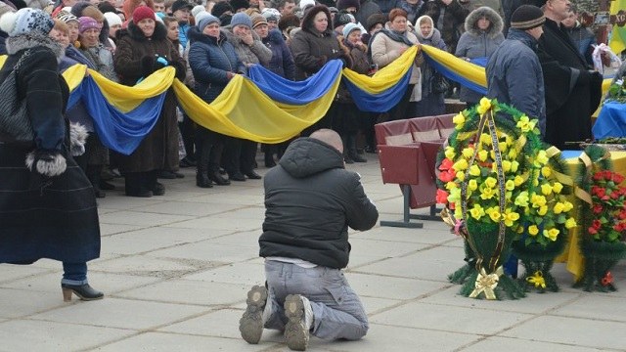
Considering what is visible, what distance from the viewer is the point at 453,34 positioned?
3121cm

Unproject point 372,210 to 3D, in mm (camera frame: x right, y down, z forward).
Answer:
(347, 204, 11910)

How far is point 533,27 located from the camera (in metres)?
15.1

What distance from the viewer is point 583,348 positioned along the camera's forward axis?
458 inches

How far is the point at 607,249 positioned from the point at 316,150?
3.27 metres

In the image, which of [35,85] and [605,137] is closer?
[35,85]

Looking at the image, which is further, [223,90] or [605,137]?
[223,90]

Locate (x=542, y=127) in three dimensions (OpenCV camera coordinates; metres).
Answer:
(1.71, -0.36, 15.13)

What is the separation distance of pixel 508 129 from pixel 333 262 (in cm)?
244

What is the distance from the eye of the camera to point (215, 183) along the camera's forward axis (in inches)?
914

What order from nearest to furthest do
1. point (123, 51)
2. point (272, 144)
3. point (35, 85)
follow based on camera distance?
point (35, 85), point (123, 51), point (272, 144)

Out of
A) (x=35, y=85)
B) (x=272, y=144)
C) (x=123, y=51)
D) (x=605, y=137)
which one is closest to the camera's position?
(x=35, y=85)

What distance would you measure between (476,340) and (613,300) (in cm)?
225

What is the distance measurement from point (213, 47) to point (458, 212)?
9.31 m

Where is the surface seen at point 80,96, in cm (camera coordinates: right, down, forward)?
(-230, -79, 2009)

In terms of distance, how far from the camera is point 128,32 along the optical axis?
2134 centimetres

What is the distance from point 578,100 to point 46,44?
5.67m

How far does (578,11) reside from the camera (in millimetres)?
29488

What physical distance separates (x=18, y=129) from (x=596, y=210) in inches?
161

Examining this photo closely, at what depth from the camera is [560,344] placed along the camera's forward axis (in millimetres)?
11771

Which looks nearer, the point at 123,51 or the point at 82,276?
the point at 82,276

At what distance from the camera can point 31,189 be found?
521 inches

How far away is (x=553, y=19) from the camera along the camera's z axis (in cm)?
1714
